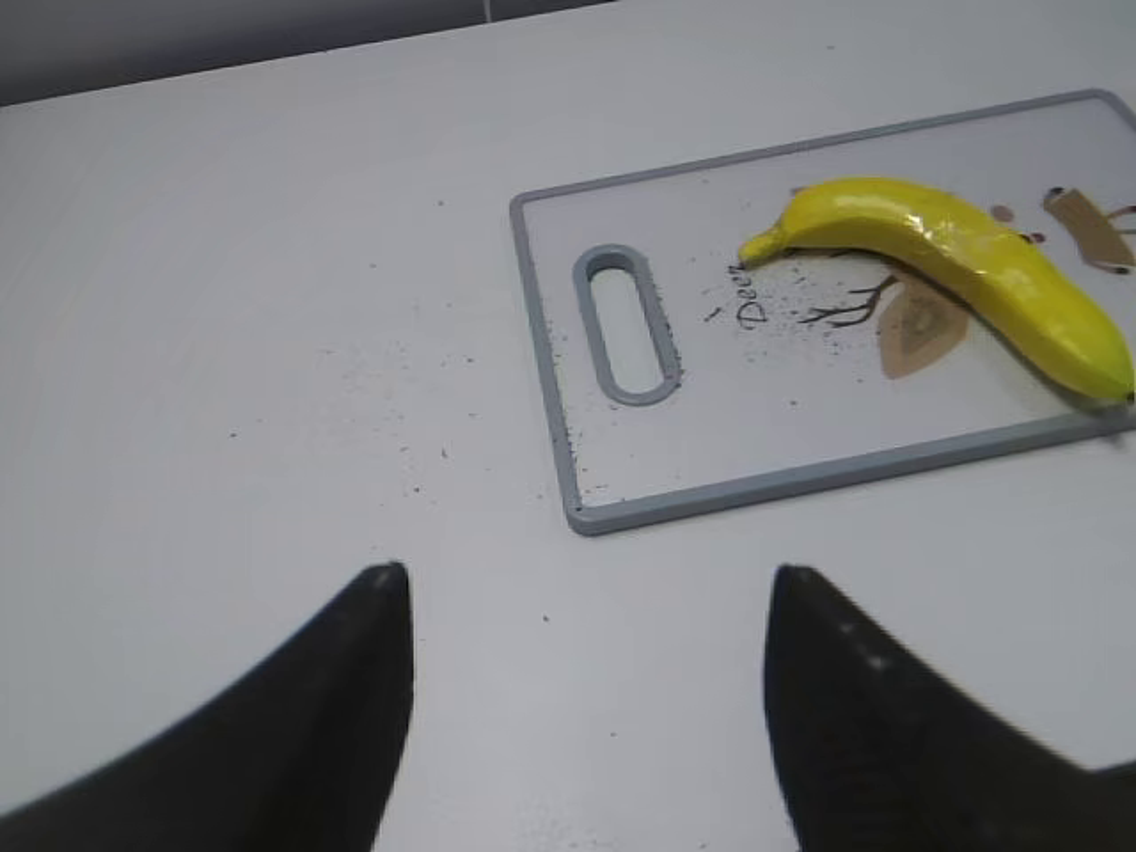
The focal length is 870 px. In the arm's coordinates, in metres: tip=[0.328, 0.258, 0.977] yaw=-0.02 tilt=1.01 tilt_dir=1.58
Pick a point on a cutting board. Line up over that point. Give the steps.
Cutting board: pixel (586, 481)
Where the gripper would land: below the image
Gap right in the image ≈ -0.006 m
Gap up in the image ≈ 0.157 m
Image right, in the arm's axes = (cos(yaw), sin(yaw)) = (cos(-0.02), sin(-0.02)) = (1.000, -0.020)
Image up, in the arm's axes = (-sin(yaw), cos(yaw)) = (0.020, 1.000)
Move = gap right × image right + gap up × image up = -0.006 × (1.000, -0.020) + 0.157 × (0.020, 1.000) = (-0.003, 0.157) m
New position = tip + move = (0.328, 0.258) + (-0.003, 0.157) = (0.325, 0.415) m
Distance to move = √((-0.003)² + 0.157²) = 0.157 m
Lined up already (within 0.02 m)? 0.157 ≥ 0.02, so no
